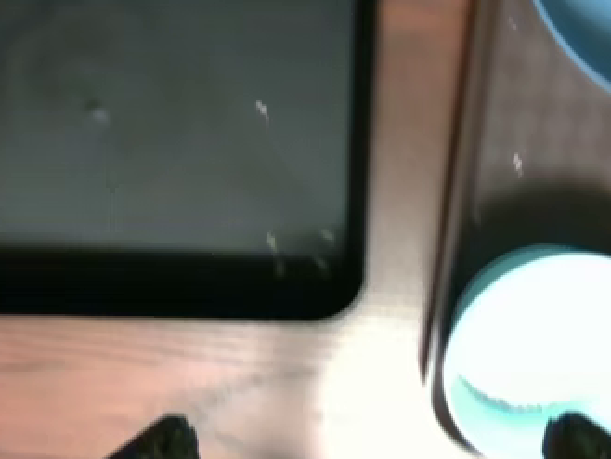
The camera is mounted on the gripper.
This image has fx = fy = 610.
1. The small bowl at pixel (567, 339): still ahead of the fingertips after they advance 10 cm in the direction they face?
yes
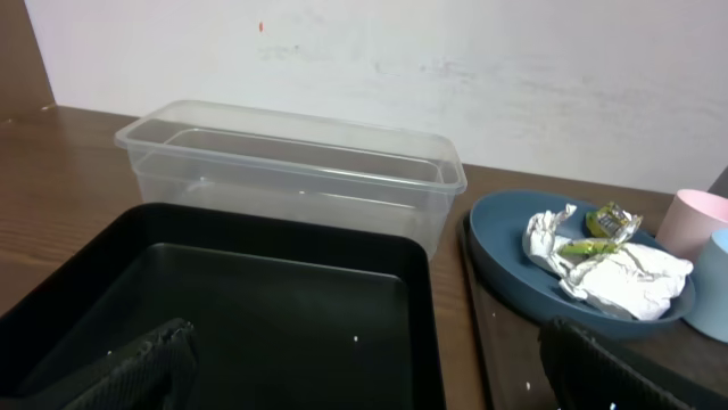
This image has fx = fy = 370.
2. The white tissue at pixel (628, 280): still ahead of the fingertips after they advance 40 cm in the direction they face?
no
